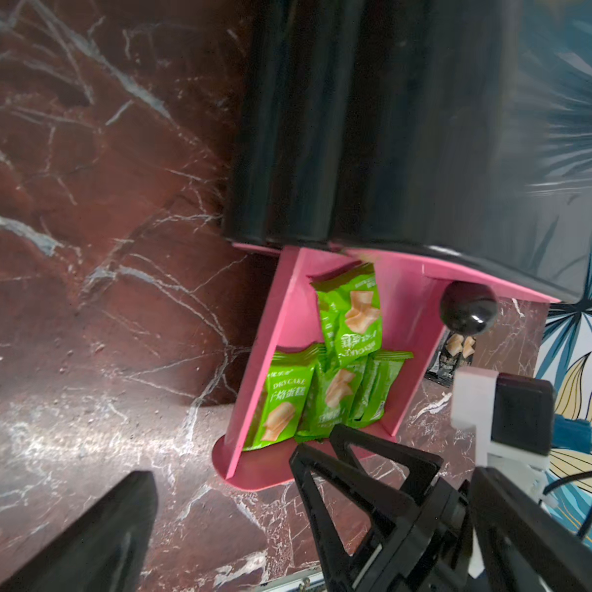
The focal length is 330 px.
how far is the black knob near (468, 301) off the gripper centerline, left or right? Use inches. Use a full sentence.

With respect to the gripper tips, the lateral displacement of the black knob near (468, 301) is 3.4 inches to the right.

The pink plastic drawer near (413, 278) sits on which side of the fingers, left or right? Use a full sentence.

Compared with the jaws, the pink plastic drawer near (413, 278) is off to the right.

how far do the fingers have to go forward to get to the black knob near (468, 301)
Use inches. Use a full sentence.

The approach-axis offset between the TCP and the black knob near (468, 301) is 3.8 inches.

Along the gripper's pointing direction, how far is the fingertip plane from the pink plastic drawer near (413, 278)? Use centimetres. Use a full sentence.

Looking down the gripper's axis, the fingertips are behind the pink plastic drawer near (413, 278) by 20.0 centimetres.

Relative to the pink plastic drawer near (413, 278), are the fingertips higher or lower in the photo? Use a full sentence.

The fingertips are lower in the photo.

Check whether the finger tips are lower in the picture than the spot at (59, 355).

Yes.

